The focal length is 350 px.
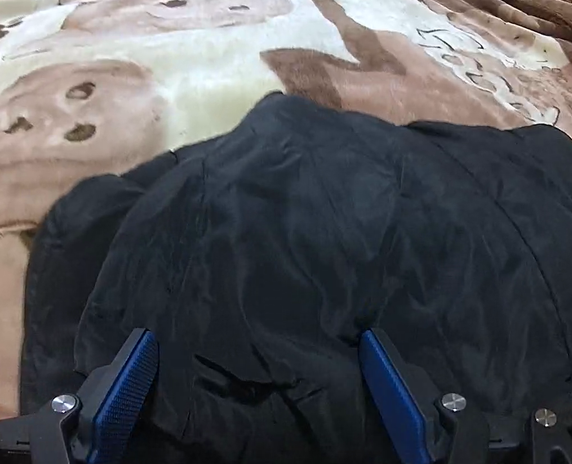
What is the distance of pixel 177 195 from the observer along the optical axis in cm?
13.7

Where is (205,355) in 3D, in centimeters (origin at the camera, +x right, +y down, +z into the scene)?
(-2.6, 4.0, 10.5)

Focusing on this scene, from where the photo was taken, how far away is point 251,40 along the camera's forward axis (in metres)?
0.39

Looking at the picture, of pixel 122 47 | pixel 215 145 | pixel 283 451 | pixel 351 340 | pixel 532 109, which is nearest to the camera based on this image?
pixel 283 451

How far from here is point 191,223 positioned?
13.0 cm

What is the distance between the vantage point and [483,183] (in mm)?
166

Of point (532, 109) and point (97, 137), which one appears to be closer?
point (97, 137)

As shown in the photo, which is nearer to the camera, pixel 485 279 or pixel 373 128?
pixel 485 279

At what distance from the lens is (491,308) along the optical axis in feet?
0.39

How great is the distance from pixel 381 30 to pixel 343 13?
0.08m

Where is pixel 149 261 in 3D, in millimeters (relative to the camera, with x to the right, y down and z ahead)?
(-51, 11, 122)

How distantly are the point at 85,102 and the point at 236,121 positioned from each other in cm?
15.7

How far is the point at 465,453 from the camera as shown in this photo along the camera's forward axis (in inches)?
2.07

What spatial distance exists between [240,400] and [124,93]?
1.026ft

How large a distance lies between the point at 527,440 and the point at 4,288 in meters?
0.27

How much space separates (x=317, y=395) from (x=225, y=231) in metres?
0.07

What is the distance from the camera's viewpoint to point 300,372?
103 mm

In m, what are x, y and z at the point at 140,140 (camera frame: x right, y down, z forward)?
(-0.118, -0.076, 0.260)

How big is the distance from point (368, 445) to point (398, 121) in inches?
11.83

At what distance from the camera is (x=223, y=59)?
355 millimetres

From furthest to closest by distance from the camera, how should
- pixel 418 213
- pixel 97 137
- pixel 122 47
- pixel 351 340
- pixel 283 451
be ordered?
pixel 122 47
pixel 97 137
pixel 418 213
pixel 351 340
pixel 283 451

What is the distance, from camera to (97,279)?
0.412ft

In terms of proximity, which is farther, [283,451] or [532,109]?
[532,109]
